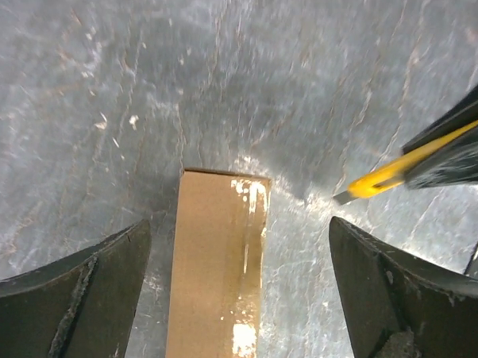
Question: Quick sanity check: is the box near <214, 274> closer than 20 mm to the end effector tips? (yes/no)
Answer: no

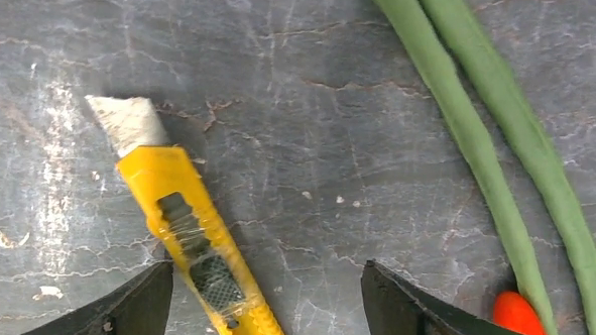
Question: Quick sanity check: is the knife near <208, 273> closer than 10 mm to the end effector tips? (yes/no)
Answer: no

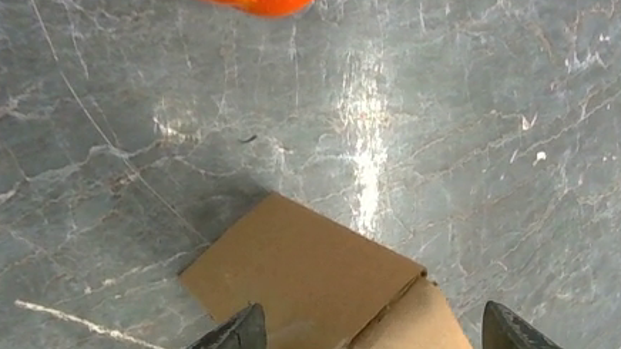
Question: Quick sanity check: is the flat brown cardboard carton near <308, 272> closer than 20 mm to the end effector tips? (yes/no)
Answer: no

